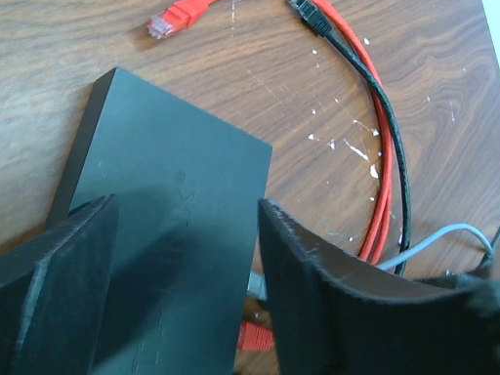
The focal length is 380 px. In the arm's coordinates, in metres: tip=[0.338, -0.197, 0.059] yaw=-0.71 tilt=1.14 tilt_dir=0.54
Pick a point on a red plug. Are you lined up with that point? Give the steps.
Red plug: pixel (181, 16)
Going straight down, the gripper lands at: (160, 207)
Offset right in the picture ≈ 0.015 m
Offset up in the picture ≈ 0.102 m
Picture right, in the arm's axes = (cos(yaw), sin(yaw)) = (cos(-0.71), sin(-0.71)) = (0.758, -0.652)
Picture up, in the arm's axes = (-sin(yaw), cos(yaw)) = (0.652, 0.758)
Move = offset right × picture right + offset up × picture up = 0.015 × (0.758, -0.652) + 0.102 × (0.652, 0.758) = (0.078, 0.068) m
New position = tip + move = (0.338, -0.197) + (0.078, 0.068) = (0.416, -0.129) m
Distance to move = √(0.078² + 0.068²) = 0.103 m
Lined up (within 0.02 m)? 0.103 ≥ 0.02, so no
